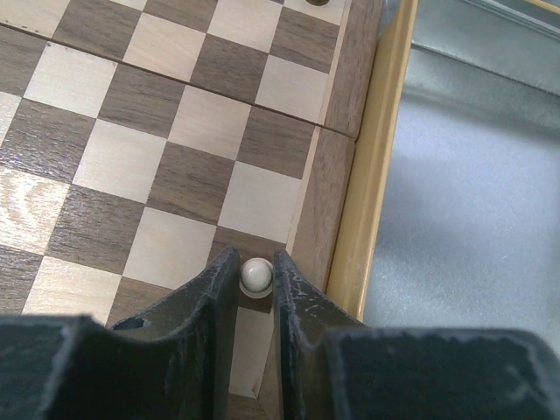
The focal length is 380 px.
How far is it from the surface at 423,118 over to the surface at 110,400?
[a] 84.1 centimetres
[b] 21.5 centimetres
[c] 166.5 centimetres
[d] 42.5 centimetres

[b]

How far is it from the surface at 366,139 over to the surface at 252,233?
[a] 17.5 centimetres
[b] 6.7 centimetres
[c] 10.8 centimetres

[b]

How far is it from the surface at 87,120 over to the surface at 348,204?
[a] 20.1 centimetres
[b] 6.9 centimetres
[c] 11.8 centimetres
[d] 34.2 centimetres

[c]

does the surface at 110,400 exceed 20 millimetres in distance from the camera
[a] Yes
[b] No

[a]

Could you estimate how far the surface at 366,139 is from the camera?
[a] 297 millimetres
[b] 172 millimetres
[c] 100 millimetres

[b]

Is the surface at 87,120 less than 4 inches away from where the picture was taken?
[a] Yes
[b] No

[b]

